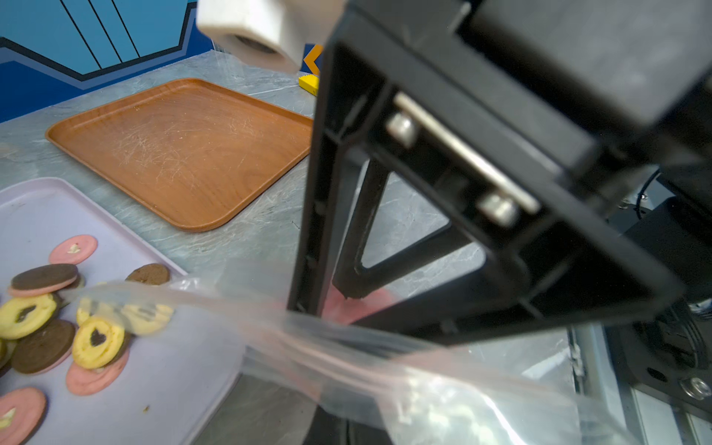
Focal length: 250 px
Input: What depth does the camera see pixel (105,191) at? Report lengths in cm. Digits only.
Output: 26.6
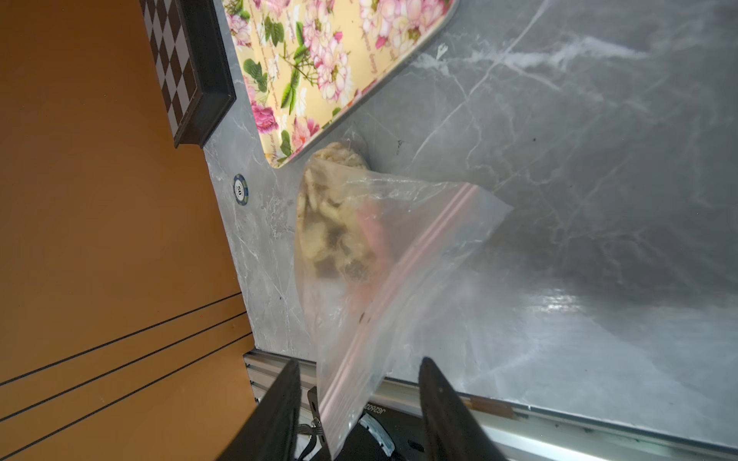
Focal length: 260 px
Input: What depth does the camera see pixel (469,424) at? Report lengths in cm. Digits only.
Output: 6.5
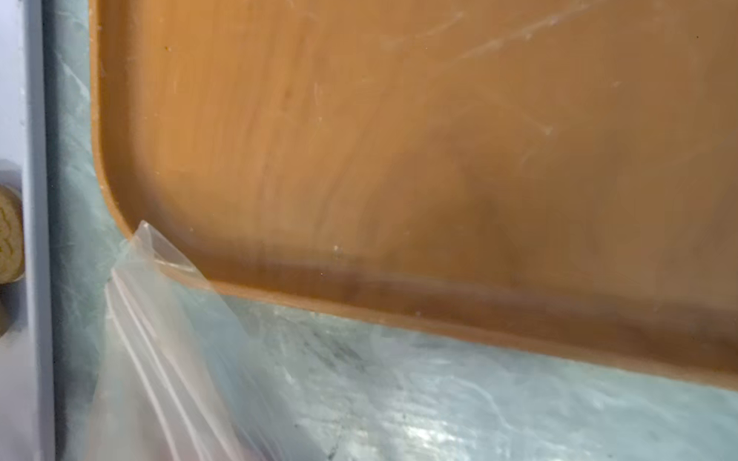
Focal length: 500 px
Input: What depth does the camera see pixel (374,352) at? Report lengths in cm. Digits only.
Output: 13.6
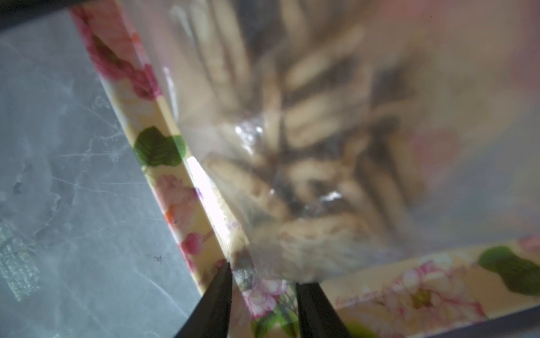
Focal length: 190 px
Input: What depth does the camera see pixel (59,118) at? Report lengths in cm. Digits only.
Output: 9.9
